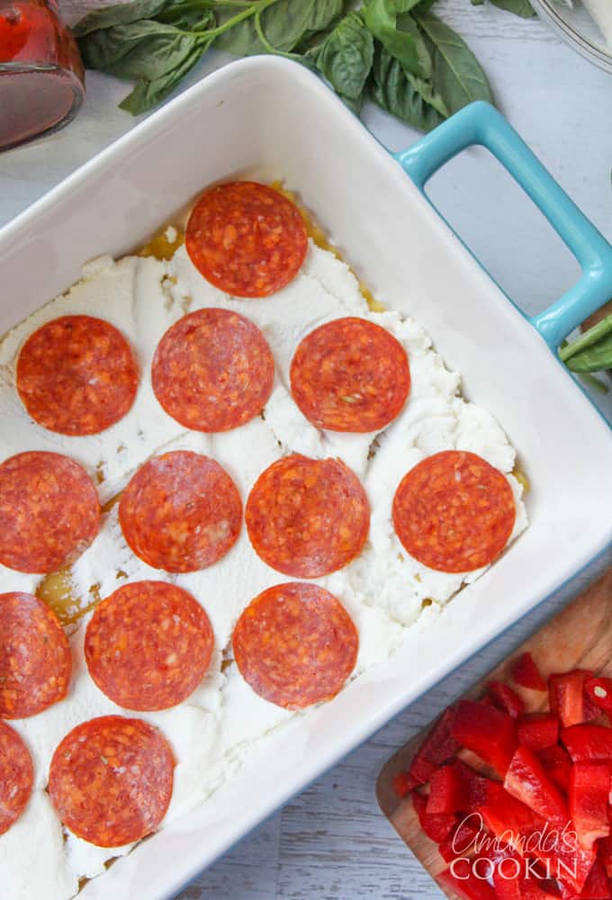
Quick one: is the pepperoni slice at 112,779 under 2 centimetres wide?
No

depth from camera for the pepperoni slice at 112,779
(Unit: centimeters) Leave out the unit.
43.7

